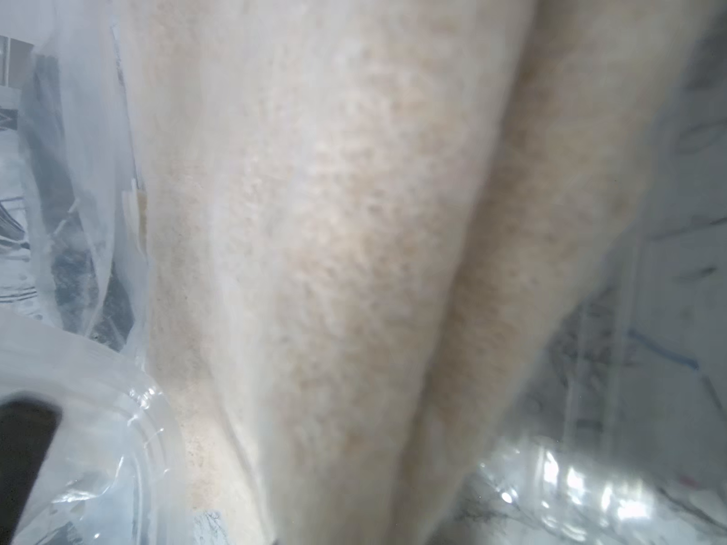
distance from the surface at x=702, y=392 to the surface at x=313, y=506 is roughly 92 mm
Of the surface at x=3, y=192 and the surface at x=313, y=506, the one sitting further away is the surface at x=3, y=192.
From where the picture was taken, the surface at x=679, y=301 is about 77 mm away.
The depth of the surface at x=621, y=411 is 86 mm.
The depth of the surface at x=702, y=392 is 77 mm.
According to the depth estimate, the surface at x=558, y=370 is 93 mm from the camera.
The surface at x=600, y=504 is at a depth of 93 mm.
